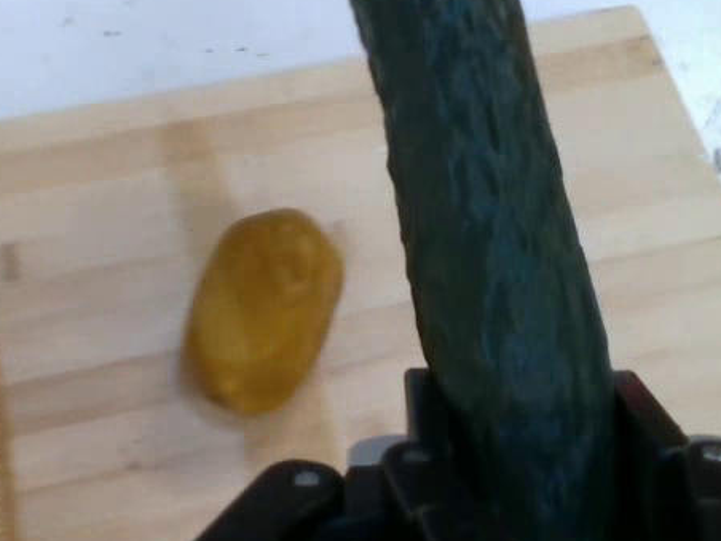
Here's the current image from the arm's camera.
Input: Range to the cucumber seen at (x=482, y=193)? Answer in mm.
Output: Estimated at 157 mm.
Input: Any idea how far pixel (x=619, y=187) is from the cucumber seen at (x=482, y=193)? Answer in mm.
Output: I'd say 339 mm.
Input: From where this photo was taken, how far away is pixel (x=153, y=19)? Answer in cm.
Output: The camera is 52.9 cm from pixel (x=153, y=19).
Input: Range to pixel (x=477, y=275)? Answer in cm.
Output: About 15.7 cm from the camera.
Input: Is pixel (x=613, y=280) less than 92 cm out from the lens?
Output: Yes.
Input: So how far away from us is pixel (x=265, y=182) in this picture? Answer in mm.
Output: The camera is 473 mm from pixel (x=265, y=182).
